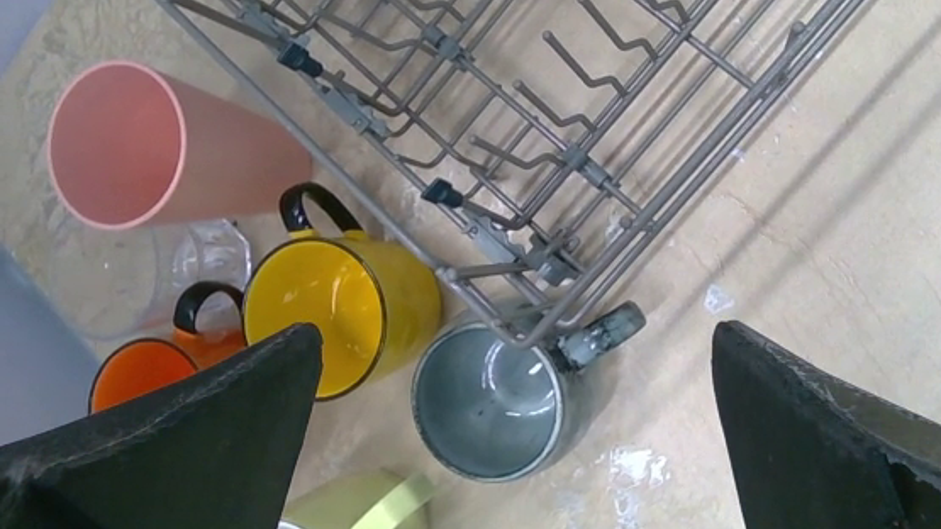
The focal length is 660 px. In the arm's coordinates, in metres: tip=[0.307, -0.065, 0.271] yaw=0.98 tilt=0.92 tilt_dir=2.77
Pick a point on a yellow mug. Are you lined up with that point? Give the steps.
Yellow mug: pixel (351, 295)
Spot straight below the gripper: (649, 290)
Error right in the image: about -0.193 m
Error up in the image: about -0.004 m
Image right, in the arm's axes = (cos(yaw), sin(yaw)) = (cos(0.98), sin(0.98)) = (0.557, 0.830)
Image up, in the arm's axes = (-sin(yaw), cos(yaw)) = (-0.830, 0.557)
Move = error right * image right + error up * image up = -0.193 * (0.557, 0.830) + (-0.004) * (-0.830, 0.557) = (-0.104, -0.162) m
Target = tip + move = (0.307, -0.065) + (-0.104, -0.162) = (0.203, -0.227) m
Length of the move = sqrt((-0.104)^2 + (-0.162)^2) = 0.193 m
Lined up (within 0.02 m)? 0.193 >= 0.02, so no
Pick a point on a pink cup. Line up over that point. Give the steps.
Pink cup: pixel (144, 148)
Spot straight below the gripper: (649, 290)
Error right in the image: about -0.286 m
Error up in the image: about 0.085 m
Image right, in the arm's axes = (cos(yaw), sin(yaw)) = (cos(0.98), sin(0.98)) = (0.557, 0.830)
Image up, in the arm's axes = (-sin(yaw), cos(yaw)) = (-0.830, 0.557)
Move = error right * image right + error up * image up = -0.286 * (0.557, 0.830) + 0.085 * (-0.830, 0.557) = (-0.230, -0.190) m
Target = tip + move = (0.307, -0.065) + (-0.230, -0.190) = (0.077, -0.255) m
Length of the move = sqrt((-0.230)^2 + (-0.190)^2) = 0.298 m
Lined up already (within 0.02 m)? 0.298 >= 0.02, so no
